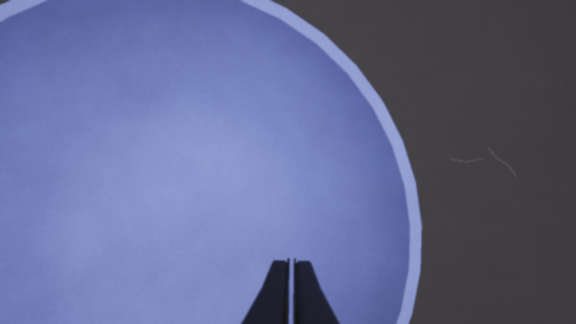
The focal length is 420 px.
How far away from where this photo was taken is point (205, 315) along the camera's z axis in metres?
0.132

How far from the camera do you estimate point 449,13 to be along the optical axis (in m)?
0.152

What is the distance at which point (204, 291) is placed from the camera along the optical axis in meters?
0.132

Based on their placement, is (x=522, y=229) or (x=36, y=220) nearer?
(x=36, y=220)

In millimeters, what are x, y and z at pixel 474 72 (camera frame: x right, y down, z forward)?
(68, -33, 153)

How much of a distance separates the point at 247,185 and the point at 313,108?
1.35 inches

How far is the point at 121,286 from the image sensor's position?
128 mm

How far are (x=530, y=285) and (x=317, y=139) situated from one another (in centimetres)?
10.1

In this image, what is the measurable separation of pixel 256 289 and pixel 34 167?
7.5 centimetres

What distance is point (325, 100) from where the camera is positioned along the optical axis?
0.116m

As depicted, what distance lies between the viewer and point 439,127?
0.493 feet

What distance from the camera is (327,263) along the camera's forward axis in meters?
0.128

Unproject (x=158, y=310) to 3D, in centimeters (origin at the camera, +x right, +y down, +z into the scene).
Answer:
(-4.0, 4.6, 13.0)

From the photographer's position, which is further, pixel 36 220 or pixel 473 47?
pixel 473 47

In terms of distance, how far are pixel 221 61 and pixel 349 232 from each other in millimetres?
62

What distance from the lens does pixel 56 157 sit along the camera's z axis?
0.400 ft

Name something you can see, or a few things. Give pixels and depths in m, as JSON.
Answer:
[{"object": "bowl", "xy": [193, 166], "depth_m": 0.133}]
